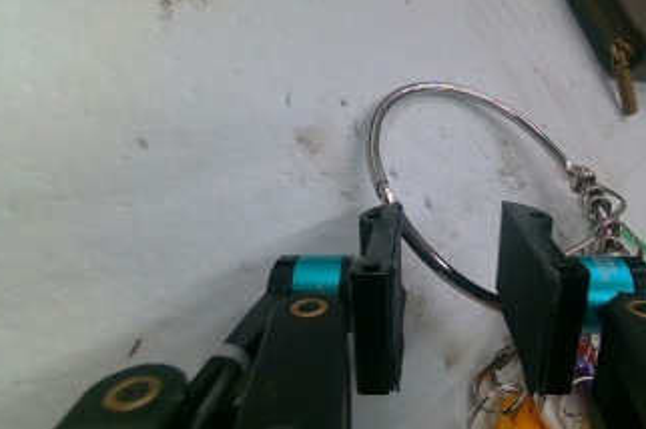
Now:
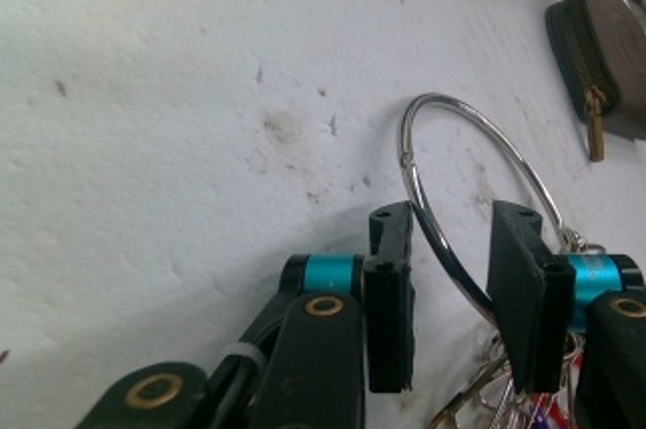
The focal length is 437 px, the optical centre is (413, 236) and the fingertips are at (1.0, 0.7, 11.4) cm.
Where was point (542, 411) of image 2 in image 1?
[583, 358]
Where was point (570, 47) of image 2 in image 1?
[588, 3]
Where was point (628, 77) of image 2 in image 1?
out of view
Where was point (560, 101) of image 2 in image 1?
[584, 60]
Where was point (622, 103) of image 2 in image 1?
out of view
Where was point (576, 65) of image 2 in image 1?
[597, 21]
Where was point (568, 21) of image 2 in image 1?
out of view
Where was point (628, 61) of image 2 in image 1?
out of view
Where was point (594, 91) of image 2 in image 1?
[619, 43]
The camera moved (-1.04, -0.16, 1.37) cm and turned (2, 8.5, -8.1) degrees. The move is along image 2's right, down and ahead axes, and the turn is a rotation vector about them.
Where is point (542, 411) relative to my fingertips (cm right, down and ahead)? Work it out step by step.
Same point in image 1: (583, 358)
Lens distortion: small
Corrected for the turn = (583, 358) rotated by (-2, -8.5, 8.1) degrees = (495, 387)
Parallax in x = 495 - 542 = -47 px
Pixels from centre = 495 - 413 = 82 px
Depth = (focal length * move right - pixels from centre * move ahead) / parallax = (437 * (-1.04) - 82 * 1.37) / (-47) = (-454.48 - 112.34) / (-47) = -566.82 / (-47) = 12.1 cm
Right of the camera = (x - centre x) * depth / focal length = (542 - 413) * 12.1 / 437 = 3.6 cm
Down from the camera = (y - centre y) * depth / focal length = (411 - 236) * 12.1 / 437 = 4.8 cm
Offset = (right, down, depth) - fingertips = (3.6, 4.8, 12.1) - (1.0, 0.7, 11.4) = (2.6, 4.1, 0.7) cm
Between the fingers? no
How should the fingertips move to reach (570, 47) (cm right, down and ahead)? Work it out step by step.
Same point in image 1: (588, 3)
Lens distortion: small
Corrected for the turn = (588, 3) rotated by (-2, -8.5, 8.1) degrees = (542, 54)
Parallax in x = 542 - 570 = -28 px
Pixels from centre = 542 - 413 = 129 px
Depth = (focal length * move right - pixels from centre * move ahead) / parallax = (437 * (-1.04) - 129 * 1.37) / (-28) = (-454.48 - 176.73) / (-28) = -631.21 / (-28) = 22.5 cm
Right of the camera = (x - centre x) * depth / focal length = (570 - 413) * 22.5 / 437 = 8.1 cm
Down from the camera = (y - centre y) * depth / focal length = (47 - 236) * 22.5 / 437 = -9.7 cm
Offset = (right, down, depth) - fingertips = (8.1, -9.7, 22.5) - (1.0, 0.7, 11.4) = (7.1, -10.4, 11.1) cm
Between the fingers? no
